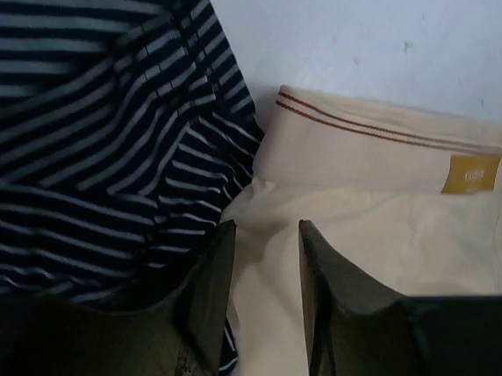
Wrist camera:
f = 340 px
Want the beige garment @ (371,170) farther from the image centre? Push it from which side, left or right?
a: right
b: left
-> b
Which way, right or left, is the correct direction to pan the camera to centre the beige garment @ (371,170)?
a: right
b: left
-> a
